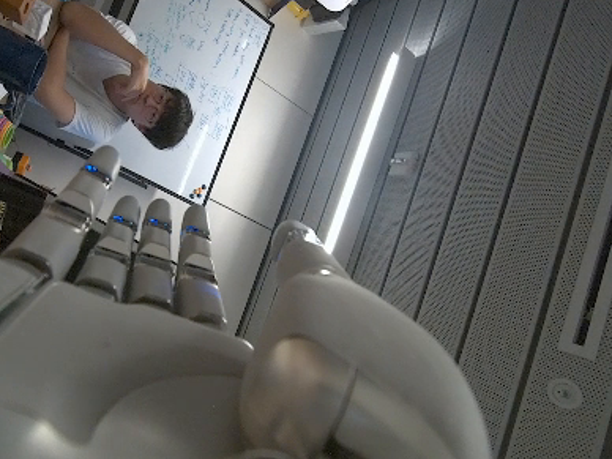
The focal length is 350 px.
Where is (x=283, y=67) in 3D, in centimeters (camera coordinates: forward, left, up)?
(256.9, 18.4, 109.6)

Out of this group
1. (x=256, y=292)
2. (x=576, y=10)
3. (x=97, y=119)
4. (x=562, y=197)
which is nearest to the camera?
(x=97, y=119)

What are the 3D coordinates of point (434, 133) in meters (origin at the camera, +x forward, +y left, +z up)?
(1.936, -0.602, 0.443)

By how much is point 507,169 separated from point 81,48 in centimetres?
165.8

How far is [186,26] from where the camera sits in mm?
1924

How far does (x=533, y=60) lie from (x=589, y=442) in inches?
50.84

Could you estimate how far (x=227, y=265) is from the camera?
96.43 inches

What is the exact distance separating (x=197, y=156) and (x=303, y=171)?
85.5 cm

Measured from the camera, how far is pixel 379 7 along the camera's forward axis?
270.8 cm

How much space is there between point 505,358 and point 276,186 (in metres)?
1.678

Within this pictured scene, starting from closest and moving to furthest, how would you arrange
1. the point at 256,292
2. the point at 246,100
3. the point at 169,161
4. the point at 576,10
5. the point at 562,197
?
1. the point at 562,197
2. the point at 576,10
3. the point at 169,161
4. the point at 246,100
5. the point at 256,292

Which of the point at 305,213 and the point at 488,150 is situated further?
the point at 305,213

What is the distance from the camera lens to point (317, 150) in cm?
259.4

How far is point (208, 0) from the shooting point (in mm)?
1988

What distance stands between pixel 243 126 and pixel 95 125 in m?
1.355

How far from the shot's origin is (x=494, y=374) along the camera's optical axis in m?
1.367

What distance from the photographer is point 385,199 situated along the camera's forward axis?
6.571 feet

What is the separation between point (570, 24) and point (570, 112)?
0.373 metres

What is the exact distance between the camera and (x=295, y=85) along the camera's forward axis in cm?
264.3

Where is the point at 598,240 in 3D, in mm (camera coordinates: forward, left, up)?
(1302, -844, -29)

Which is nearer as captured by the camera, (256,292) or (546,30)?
(546,30)

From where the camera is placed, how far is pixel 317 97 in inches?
108.98

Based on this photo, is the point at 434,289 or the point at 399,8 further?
the point at 399,8
